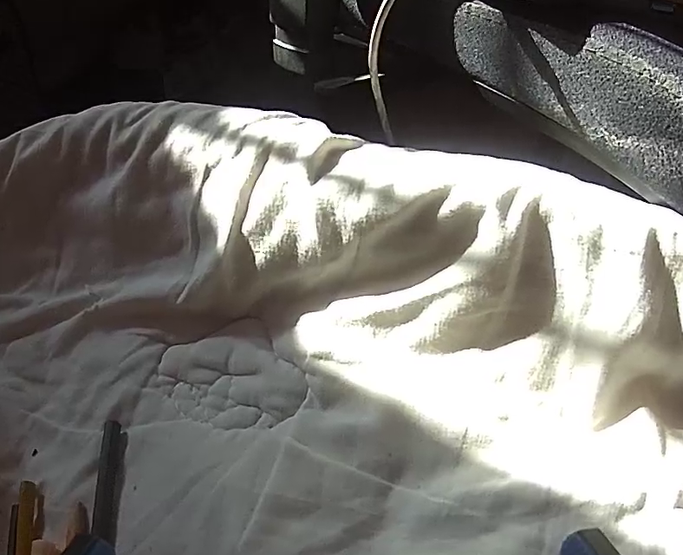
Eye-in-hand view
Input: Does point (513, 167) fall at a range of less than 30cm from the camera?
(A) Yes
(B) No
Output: A
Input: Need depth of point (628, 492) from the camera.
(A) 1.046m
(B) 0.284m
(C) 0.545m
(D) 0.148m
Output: D
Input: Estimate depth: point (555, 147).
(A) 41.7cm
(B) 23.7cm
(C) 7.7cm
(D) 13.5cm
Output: B
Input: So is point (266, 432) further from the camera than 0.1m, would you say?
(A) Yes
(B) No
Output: A
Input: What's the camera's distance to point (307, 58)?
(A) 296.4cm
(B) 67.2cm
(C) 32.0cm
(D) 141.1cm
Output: C
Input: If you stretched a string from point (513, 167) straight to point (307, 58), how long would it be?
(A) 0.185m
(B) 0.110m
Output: A
